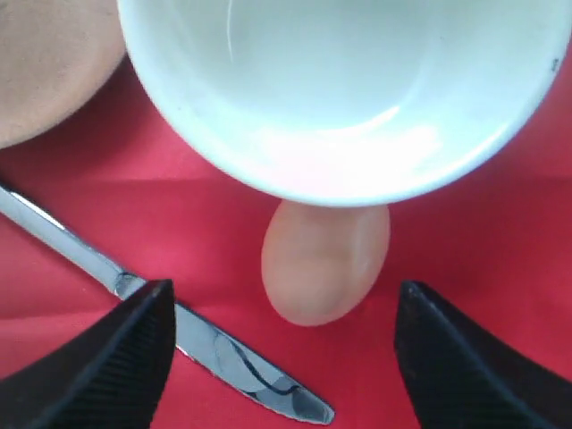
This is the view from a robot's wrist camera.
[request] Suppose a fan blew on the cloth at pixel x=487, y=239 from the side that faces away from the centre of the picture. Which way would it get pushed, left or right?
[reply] left
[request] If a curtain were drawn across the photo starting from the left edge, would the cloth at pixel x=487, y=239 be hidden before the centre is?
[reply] no
